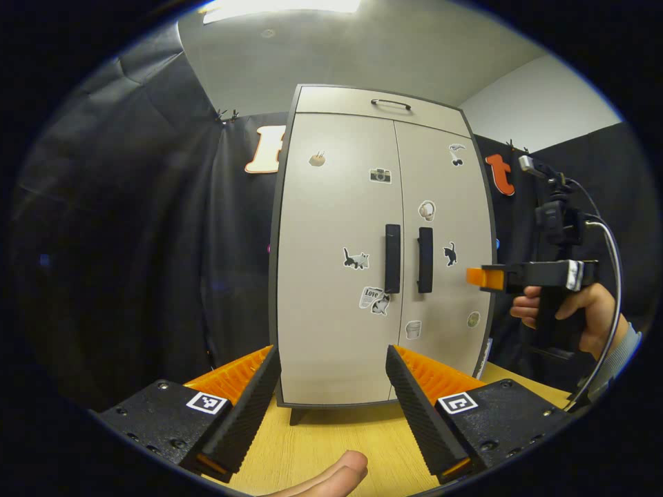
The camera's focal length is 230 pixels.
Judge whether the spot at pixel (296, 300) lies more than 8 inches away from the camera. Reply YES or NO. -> YES.
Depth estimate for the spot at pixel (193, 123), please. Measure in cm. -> 57.8 centimeters.
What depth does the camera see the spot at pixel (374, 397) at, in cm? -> 42.1 centimeters.
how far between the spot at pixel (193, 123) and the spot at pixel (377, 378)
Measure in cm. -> 108.5 centimeters.
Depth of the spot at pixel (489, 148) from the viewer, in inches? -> 32.5 inches.
